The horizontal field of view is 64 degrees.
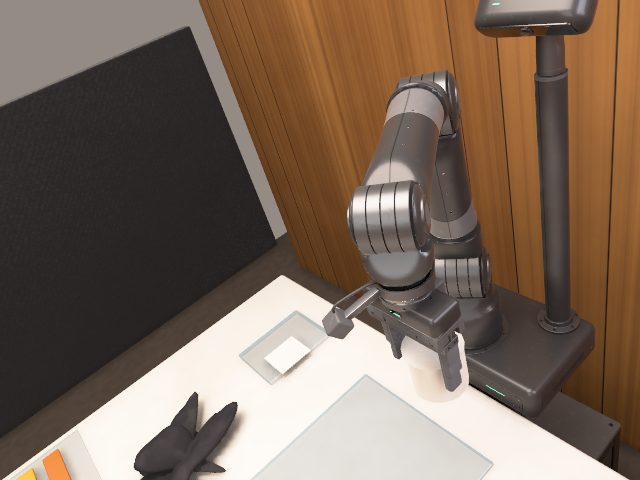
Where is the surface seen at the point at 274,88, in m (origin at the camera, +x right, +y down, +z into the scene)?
(-0.192, -0.639, 2.152)

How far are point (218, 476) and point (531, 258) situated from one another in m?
1.078

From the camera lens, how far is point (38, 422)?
259.4 centimetres

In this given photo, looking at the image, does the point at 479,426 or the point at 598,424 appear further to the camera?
the point at 598,424

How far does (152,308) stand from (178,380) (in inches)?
60.93

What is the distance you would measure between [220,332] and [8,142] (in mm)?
1435

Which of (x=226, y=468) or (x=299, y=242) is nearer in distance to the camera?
(x=226, y=468)

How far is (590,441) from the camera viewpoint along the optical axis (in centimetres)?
144.8

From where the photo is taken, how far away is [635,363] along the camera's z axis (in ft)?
4.839

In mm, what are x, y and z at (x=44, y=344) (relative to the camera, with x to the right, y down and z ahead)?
(-1391, 528, 2574)

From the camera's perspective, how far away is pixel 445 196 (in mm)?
937

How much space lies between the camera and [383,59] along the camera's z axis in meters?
1.571

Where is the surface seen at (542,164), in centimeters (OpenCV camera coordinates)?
(40.9, -13.9, 93.7)

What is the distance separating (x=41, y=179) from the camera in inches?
92.57

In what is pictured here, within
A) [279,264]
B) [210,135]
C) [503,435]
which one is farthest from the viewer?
[279,264]

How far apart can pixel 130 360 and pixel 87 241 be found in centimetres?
70.4

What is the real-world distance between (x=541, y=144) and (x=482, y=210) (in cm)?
70.5

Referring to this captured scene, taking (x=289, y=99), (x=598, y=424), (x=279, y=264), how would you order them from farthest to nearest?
(x=279, y=264) > (x=289, y=99) > (x=598, y=424)

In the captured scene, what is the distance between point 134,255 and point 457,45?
2036mm

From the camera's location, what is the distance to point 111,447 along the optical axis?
4.310ft

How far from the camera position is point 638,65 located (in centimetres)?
103.3

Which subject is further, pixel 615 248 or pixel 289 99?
pixel 289 99

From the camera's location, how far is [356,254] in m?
2.417
